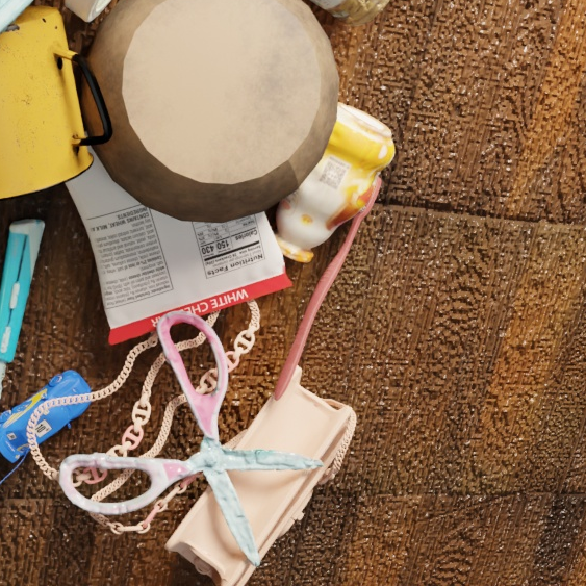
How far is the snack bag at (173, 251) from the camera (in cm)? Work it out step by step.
Edges: (97, 274), (267, 217)
True span across the view: about 12.0 cm
Span in pixels = sqrt((267 - 97)^2 + (274 - 217)^2) = 179 px
Focal length: about 960 px
Distance = focal length * true span / span in pixels = 960 * 12.0 / 179 = 64.4 cm
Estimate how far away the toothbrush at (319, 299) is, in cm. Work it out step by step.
Edges: (378, 175), (273, 397)
True span across the view: about 17.0 cm
Span in pixels = sqrt((378 - 273)^2 + (397 - 175)^2) = 246 px
Distance = focal length * true span / span in pixels = 960 * 17.0 / 246 = 66.3 cm
